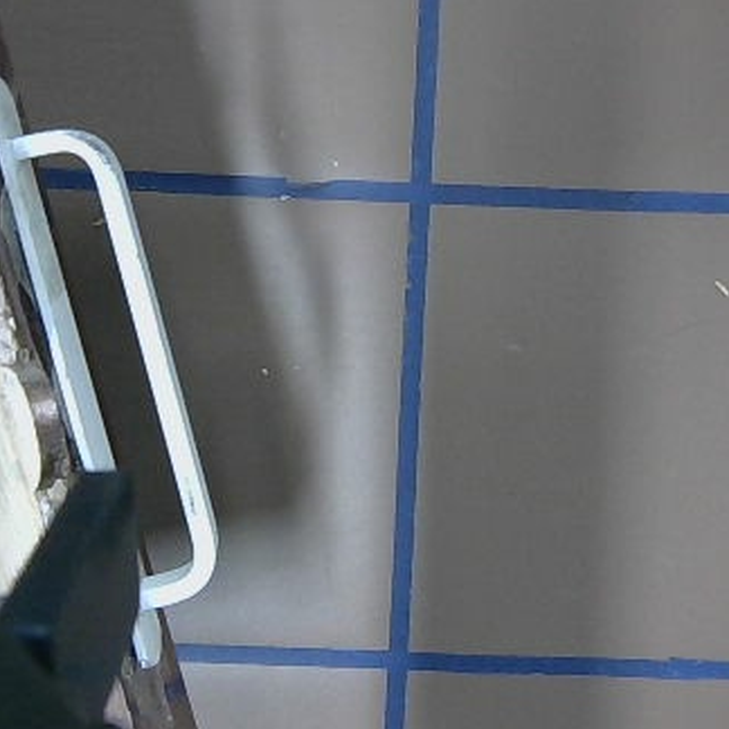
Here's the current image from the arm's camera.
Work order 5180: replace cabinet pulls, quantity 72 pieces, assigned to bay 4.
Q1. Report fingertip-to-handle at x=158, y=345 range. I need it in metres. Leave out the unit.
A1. 0.256

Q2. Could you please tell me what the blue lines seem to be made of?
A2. Adhesive tape

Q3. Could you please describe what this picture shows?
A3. A grey surface is marked into a grid with blue lines, with a white bar handle on the left and a dark object in the lower left corner.

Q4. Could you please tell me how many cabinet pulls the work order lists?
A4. The work order lists 72 pieces.

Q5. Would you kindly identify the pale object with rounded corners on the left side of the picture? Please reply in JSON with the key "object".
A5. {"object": "handle"}

